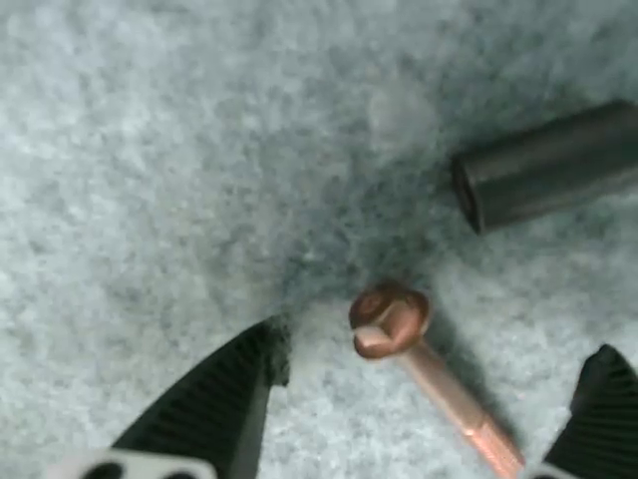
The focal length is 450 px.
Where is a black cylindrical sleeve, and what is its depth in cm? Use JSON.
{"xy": [576, 159], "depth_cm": 8.5}
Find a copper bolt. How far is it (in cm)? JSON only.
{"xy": [391, 314], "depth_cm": 9.8}
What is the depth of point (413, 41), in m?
0.084
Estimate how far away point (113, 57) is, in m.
0.087
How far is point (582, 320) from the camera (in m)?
0.111
